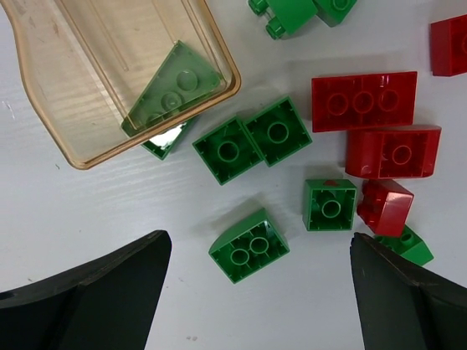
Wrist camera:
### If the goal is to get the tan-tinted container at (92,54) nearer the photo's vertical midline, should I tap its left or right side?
Left.

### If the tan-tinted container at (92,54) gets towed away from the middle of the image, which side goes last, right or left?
Right.

